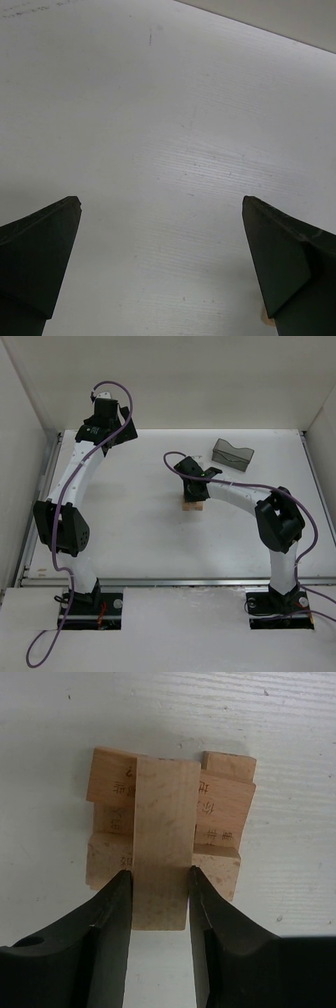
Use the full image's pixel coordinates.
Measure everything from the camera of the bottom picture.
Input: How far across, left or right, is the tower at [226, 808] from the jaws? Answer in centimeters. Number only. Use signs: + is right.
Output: +3
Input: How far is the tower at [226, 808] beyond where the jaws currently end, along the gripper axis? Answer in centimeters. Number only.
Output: 3
